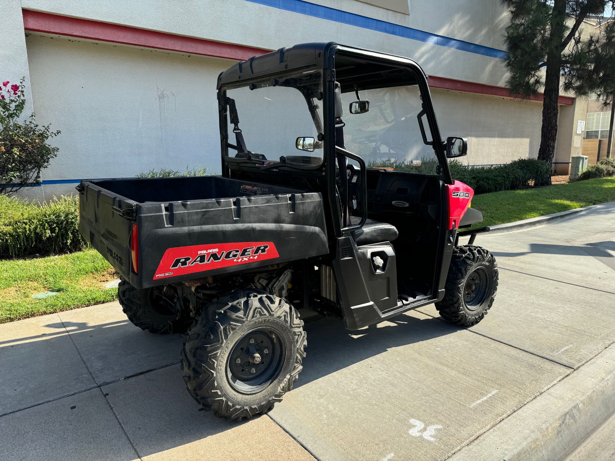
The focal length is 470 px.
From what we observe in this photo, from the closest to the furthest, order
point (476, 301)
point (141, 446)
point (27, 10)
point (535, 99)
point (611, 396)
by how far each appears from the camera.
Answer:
point (141, 446)
point (611, 396)
point (476, 301)
point (27, 10)
point (535, 99)

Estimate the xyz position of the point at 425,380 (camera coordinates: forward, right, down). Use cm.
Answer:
(335, 85, 108)

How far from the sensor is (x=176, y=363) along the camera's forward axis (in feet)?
11.8

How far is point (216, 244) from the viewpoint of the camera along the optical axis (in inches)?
103

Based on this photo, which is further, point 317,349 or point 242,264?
point 317,349

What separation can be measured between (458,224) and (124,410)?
289 cm

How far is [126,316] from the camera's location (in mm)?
4461

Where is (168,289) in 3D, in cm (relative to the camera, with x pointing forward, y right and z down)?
(358, -107, 45)

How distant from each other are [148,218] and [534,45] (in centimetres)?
1449

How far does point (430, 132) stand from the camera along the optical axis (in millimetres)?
3748

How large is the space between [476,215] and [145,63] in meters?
7.21

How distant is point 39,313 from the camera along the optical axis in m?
4.50

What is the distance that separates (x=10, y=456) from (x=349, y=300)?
217 centimetres

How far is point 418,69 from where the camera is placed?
3.54 m

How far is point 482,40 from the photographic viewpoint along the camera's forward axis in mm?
15547

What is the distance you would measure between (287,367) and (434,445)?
979mm

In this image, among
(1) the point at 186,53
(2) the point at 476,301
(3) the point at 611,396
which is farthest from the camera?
(1) the point at 186,53

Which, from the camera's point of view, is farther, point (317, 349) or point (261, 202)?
point (317, 349)

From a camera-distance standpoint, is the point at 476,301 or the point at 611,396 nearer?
the point at 611,396

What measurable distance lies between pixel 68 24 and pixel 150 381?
6825mm

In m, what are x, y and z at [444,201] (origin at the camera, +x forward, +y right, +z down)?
(3.80, 1.12, -0.23)

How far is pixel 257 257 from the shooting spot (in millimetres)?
2781

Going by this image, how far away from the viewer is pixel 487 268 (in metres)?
4.25
